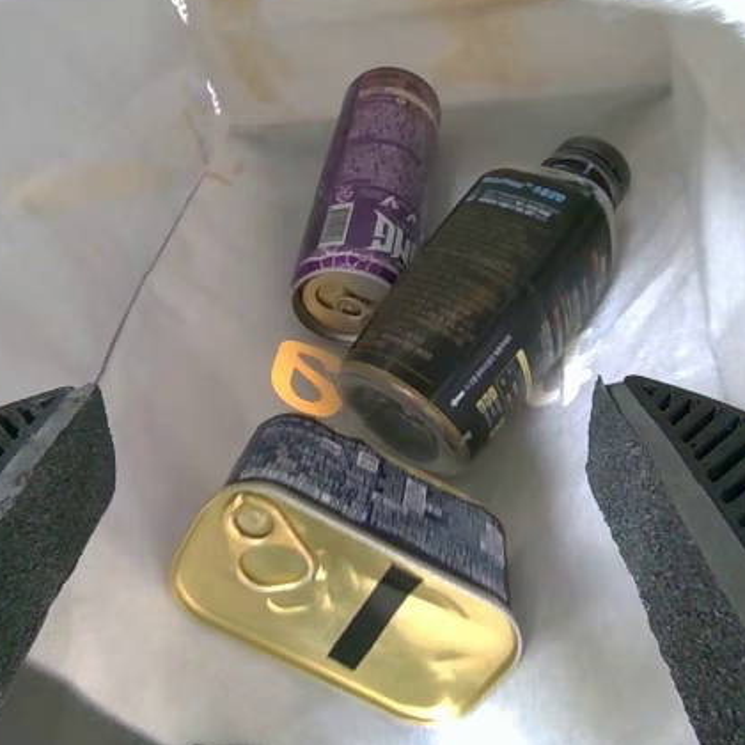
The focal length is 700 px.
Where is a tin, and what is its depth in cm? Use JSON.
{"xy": [353, 568], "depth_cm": 19.5}
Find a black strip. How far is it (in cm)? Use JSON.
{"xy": [353, 644], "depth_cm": 20.4}
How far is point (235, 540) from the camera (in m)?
0.194
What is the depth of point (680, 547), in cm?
8.0
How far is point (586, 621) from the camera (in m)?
0.235
